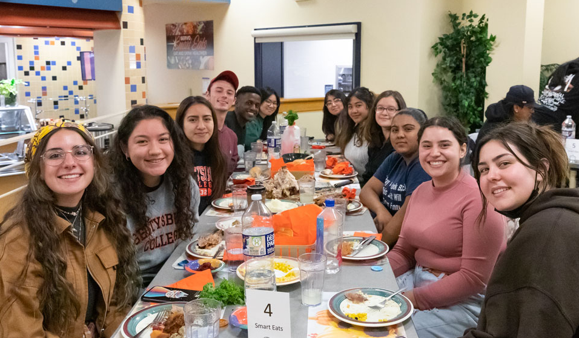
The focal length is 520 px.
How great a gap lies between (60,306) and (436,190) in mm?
1578

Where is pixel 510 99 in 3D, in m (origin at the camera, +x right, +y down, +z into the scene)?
(1.95, -0.61, 4.58)

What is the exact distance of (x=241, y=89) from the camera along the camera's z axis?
17.3 ft

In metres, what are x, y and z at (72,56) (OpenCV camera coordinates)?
(-3.86, -2.01, 9.51)

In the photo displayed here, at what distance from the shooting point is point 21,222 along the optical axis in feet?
5.47

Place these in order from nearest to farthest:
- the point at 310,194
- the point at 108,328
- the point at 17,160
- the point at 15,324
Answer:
the point at 15,324
the point at 108,328
the point at 310,194
the point at 17,160

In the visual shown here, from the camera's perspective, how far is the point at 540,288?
1.19 meters

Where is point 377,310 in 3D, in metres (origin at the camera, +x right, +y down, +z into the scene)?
(0.27, 0.44, 1.61)

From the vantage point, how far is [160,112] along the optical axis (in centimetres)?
242

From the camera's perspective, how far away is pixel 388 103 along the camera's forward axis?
151 inches

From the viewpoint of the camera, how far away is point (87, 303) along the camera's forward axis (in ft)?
6.00

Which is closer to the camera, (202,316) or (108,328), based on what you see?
(202,316)

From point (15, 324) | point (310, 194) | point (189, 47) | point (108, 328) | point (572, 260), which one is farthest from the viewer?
point (189, 47)

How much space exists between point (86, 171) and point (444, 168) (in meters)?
1.44

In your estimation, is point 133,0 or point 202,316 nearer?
point 202,316

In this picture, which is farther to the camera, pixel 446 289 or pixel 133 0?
pixel 133 0

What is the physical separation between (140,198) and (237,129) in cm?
301

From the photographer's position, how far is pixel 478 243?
203cm

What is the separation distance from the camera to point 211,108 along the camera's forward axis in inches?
127

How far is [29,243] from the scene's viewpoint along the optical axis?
5.39 feet

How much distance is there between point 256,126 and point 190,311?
4.30 m

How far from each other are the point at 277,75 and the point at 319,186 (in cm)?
500

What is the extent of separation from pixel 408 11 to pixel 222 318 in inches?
228
